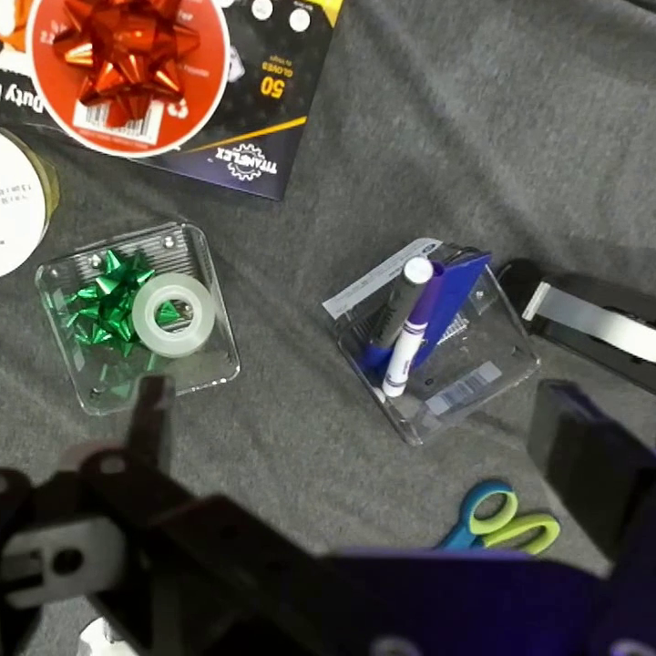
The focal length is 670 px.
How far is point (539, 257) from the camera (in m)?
0.48
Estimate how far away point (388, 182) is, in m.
0.45
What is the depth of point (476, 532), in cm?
55.0
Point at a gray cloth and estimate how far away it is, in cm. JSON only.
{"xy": [576, 133], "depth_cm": 44.9}
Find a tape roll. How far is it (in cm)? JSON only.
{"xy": [171, 285], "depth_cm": 43.0}
